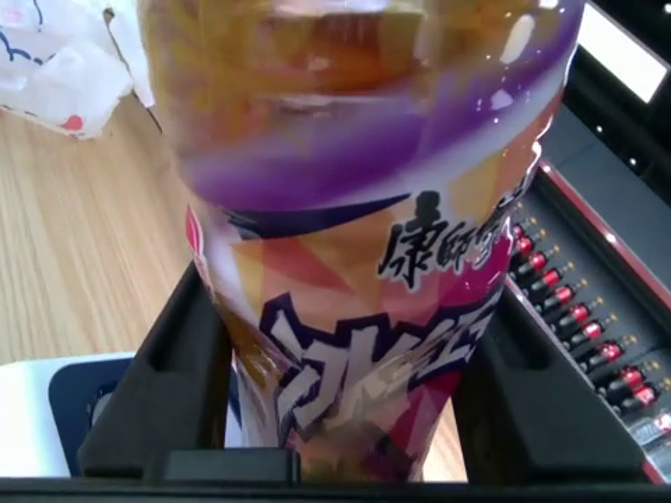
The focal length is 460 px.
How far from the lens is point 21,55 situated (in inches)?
9.42

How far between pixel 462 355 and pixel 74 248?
0.251m

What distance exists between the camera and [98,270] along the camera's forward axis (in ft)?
0.881

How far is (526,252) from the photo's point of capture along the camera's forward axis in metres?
1.917

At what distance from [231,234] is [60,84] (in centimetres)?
27.7

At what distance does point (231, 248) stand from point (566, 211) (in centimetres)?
209.5

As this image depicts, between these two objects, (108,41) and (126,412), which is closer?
(126,412)

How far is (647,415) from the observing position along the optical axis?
1.619 metres

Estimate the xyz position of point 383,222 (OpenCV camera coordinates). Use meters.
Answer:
(0.007, -0.004, 0.064)

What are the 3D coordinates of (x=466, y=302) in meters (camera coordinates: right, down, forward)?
(0.022, 0.009, 0.078)

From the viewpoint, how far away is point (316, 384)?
8.3 cm

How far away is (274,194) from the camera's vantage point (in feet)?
0.201

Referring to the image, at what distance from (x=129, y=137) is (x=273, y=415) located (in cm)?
40.9

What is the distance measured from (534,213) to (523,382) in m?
2.074

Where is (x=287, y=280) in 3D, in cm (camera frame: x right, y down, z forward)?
(-0.8, 0.5, 7.1)

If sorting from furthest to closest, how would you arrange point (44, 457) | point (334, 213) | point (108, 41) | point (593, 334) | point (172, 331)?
point (593, 334), point (108, 41), point (44, 457), point (172, 331), point (334, 213)

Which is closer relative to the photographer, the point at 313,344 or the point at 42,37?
the point at 313,344

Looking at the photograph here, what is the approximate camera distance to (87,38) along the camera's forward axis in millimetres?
282

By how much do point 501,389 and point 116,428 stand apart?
0.061 m

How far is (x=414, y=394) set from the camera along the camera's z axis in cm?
8.9

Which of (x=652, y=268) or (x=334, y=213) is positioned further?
(x=652, y=268)

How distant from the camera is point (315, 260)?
67 millimetres

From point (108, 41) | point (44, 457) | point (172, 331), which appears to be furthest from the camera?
point (108, 41)
